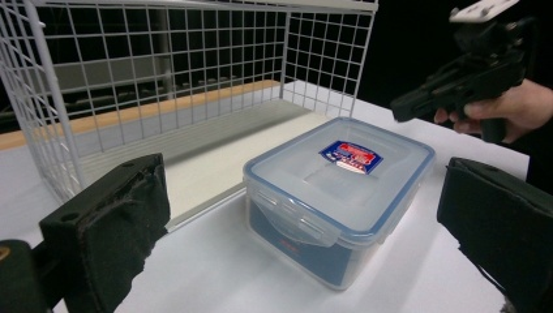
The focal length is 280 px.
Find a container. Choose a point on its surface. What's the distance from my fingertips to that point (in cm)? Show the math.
Where the fingertips would meet: at (300, 175), depth: about 11.4 cm
Container: at (333, 183), depth: about 23.4 cm
Ahead = object depth - fingertip depth = 23.4 - 11.4 = 12.0 cm
Right of the fingertips: about 3.7 cm
Down from the fingertips: about 1.4 cm
Distance = sqrt(ahead^2 + right^2 + down^2) = sqrt(12.0^2 + 3.7^2 + 1.4^2) = 12.6 cm
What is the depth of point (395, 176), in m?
0.25
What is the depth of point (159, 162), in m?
0.08
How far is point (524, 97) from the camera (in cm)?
29.4
